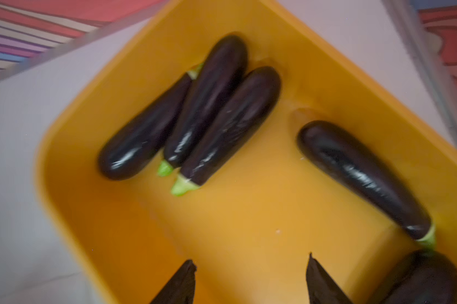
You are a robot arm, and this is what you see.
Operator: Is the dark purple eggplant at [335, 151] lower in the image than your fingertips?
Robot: No.
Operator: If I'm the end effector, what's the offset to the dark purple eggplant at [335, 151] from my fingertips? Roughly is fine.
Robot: Estimate: 7 centimetres to the right, 2 centimetres up and 9 centimetres forward.
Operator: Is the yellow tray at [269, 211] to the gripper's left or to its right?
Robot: Right, no doubt.
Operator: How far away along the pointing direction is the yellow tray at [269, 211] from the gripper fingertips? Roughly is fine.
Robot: Roughly 9 centimetres ahead of the tips.
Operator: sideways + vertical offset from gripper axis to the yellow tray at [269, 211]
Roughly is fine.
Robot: To center the yellow tray at [269, 211] on the tool axis, the gripper moves 2 centimetres to the right and 4 centimetres down.
